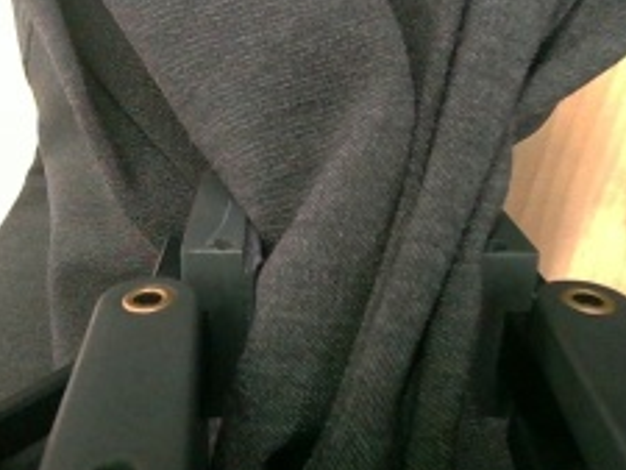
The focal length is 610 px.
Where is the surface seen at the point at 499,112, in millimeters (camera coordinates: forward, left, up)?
(82, -25, 17)

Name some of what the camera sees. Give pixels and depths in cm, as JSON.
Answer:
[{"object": "dark grey cloth", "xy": [318, 134], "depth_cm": 9.1}]

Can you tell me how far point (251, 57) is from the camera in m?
0.090

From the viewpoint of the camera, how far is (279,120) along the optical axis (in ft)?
0.298

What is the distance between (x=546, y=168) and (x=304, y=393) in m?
0.218

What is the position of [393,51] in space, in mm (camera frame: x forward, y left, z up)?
(88, -12, 27)

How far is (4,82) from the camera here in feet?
0.910

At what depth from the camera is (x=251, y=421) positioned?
3.11 inches

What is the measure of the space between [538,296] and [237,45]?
56 millimetres

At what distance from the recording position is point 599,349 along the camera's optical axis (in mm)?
69

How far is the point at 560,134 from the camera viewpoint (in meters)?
0.269

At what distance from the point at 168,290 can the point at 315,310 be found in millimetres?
19

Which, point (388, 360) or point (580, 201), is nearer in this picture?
point (388, 360)

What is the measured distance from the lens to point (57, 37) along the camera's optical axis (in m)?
0.104

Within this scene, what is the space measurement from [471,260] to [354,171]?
2.0 centimetres

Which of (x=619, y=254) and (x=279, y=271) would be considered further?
(x=619, y=254)

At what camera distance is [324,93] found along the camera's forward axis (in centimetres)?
9.0
